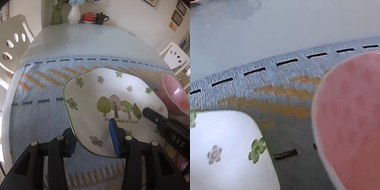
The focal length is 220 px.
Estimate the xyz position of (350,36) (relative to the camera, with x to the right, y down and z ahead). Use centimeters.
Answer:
(9.9, -9.1, 31.5)

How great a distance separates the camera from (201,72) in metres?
0.289

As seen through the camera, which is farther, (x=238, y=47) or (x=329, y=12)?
(x=329, y=12)

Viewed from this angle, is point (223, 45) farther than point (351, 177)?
Yes

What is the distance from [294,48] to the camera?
0.298 m

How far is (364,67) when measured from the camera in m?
0.146

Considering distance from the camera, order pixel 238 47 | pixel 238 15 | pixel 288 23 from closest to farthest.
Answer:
1. pixel 238 47
2. pixel 288 23
3. pixel 238 15

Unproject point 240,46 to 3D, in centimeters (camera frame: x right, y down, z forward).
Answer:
(-6.2, -7.5, 32.9)

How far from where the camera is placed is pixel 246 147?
0.132 metres

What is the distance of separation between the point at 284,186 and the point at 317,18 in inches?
12.29

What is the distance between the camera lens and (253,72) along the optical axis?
265mm

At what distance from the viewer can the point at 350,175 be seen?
0.475ft

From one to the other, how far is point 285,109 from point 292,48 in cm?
12.0

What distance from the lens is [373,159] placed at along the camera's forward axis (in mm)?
155

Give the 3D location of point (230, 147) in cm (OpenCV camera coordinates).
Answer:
(-3.5, 3.4, 13.7)

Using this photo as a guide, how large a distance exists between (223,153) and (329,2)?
1.388ft

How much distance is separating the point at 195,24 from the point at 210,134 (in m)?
0.420

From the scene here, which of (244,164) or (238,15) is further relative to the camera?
(238,15)

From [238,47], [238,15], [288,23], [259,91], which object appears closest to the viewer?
[259,91]

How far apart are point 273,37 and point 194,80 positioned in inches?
5.32

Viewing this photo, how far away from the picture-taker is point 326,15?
0.387m

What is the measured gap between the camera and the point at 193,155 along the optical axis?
0.468ft

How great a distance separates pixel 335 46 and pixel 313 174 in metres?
0.192
